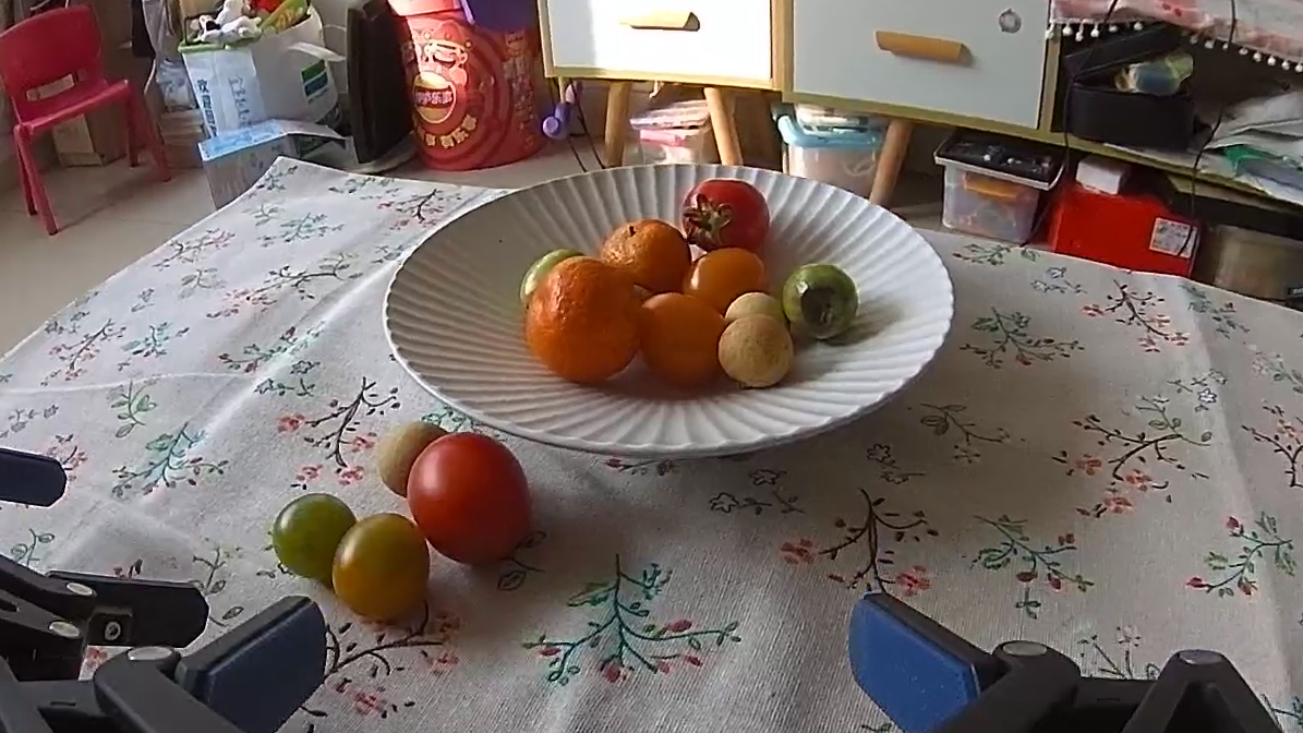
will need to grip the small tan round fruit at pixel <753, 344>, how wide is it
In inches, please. It's about 1.0 in across.
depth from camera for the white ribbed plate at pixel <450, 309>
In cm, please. The white ribbed plate at pixel <450, 309> sits about 30.1 cm away.
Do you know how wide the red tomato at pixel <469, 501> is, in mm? Just about 35 mm.
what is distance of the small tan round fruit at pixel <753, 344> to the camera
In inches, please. 10.3 in or so.
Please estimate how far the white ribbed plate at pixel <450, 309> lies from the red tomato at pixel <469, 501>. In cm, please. About 10.2 cm.
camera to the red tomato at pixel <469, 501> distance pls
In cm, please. Somewhere near 22.4 cm.
